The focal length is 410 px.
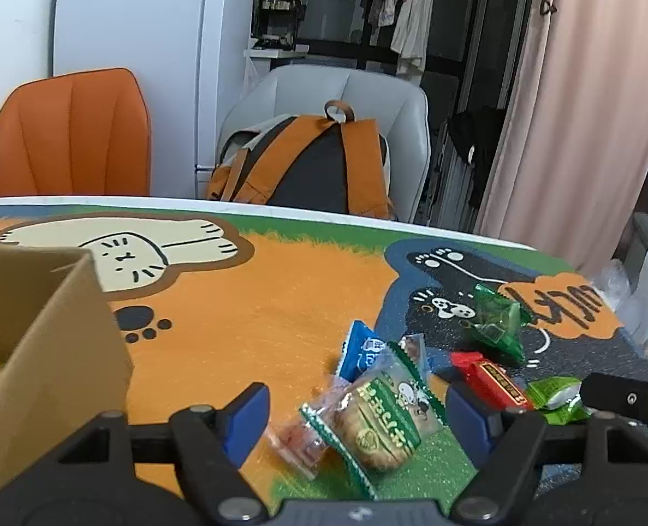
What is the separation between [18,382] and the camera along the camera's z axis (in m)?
0.104

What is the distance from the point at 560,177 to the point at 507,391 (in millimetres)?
1566

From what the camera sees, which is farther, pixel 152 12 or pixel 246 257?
pixel 152 12

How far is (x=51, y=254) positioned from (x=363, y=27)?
3.208 m

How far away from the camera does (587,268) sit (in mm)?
1719

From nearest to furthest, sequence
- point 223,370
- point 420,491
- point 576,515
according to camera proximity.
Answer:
point 576,515 → point 420,491 → point 223,370

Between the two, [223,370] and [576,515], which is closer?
[576,515]

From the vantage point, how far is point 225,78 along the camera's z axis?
1042 millimetres

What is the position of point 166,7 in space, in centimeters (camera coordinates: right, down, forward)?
(-42.0, -66.9, 85.0)

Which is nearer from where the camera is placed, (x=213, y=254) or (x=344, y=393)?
(x=344, y=393)

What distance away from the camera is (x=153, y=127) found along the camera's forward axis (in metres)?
1.006

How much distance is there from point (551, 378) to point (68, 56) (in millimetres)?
1286

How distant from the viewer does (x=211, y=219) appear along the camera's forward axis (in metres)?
0.449

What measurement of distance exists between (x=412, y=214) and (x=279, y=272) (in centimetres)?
47.6

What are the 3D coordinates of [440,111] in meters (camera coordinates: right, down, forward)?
(0.924, -1.248, 3.062)

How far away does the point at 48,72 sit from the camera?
904 millimetres

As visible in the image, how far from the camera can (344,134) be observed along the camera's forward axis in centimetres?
76.0

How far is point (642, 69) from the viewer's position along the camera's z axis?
3.929ft

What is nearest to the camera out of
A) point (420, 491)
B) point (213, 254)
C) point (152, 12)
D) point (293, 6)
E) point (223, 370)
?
point (420, 491)

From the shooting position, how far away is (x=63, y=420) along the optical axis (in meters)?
0.127

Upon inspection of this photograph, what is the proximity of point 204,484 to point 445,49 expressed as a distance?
11.042ft

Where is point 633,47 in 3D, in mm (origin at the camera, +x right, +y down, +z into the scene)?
(1256, -949, 1154)

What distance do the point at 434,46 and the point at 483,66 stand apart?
43.7 centimetres
